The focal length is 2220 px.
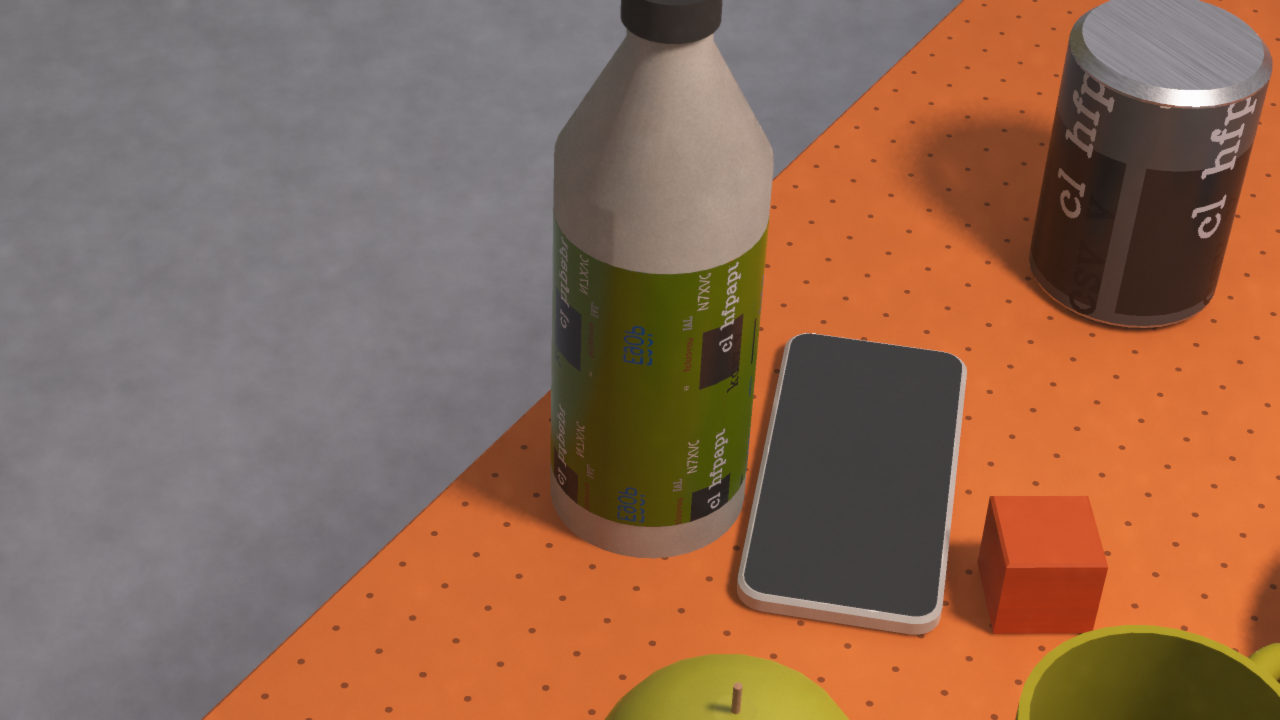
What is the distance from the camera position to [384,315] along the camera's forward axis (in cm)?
212.4

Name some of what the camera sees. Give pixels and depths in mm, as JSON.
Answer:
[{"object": "can", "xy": [1147, 160], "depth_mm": 805}, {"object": "cube", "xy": [1041, 564], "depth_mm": 714}]

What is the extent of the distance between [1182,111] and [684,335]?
0.219 metres

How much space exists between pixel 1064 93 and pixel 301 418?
128.0 centimetres

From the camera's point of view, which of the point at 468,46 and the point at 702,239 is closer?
the point at 702,239

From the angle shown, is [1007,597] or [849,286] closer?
[1007,597]

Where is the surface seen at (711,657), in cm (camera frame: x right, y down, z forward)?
(2.0, 8.4, 62.9)

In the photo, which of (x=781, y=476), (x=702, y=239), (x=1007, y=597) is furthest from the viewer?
(x=781, y=476)

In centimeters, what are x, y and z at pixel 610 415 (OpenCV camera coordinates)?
(-1.0, 1.8, 71.8)

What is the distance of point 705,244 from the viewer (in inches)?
26.47

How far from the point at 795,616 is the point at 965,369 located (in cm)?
14.1

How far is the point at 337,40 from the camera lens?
2.492 meters

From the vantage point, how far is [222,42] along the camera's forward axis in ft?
8.138

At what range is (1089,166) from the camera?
0.820 meters

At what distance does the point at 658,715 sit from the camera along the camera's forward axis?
0.609 metres

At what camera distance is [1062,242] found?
84.9 centimetres

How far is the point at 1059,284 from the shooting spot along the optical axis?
33.83 inches

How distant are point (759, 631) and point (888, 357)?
0.469 feet
